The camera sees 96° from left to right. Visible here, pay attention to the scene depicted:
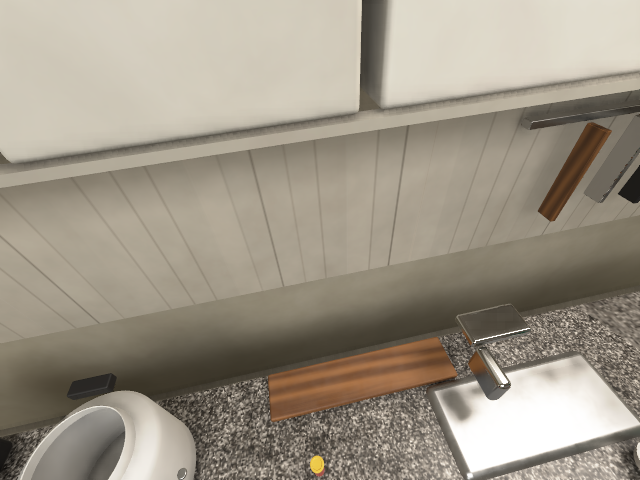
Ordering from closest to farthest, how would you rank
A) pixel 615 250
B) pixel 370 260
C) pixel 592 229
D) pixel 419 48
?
pixel 419 48 → pixel 370 260 → pixel 592 229 → pixel 615 250

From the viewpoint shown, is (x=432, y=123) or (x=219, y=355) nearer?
(x=432, y=123)

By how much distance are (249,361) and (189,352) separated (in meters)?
0.370

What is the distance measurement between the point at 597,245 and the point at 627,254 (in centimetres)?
36.0

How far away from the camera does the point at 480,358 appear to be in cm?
83.0

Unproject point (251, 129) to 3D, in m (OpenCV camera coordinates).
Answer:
(-0.115, -0.185, 0.487)

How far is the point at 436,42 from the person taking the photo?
0.448 metres

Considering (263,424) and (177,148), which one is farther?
(263,424)

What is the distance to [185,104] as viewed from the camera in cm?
43.8

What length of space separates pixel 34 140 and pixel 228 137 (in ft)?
0.913

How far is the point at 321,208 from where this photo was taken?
1065mm

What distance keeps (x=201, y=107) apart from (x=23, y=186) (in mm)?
742

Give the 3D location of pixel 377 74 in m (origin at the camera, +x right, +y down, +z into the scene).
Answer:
(0.097, -0.279, 0.489)

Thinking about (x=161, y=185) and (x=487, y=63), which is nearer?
(x=487, y=63)

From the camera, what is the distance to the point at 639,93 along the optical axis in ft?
3.277

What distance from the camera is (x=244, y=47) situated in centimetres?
40.5

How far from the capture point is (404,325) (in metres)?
1.877

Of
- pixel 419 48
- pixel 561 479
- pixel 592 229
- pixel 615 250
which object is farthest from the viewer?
pixel 615 250

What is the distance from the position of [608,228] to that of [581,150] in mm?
1000

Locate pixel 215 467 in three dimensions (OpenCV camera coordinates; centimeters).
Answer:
(-31.5, 68.6, 87.6)

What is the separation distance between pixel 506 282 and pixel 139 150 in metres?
1.964

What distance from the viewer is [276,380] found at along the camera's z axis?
1.023 metres

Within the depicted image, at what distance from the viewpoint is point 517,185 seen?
1182 mm
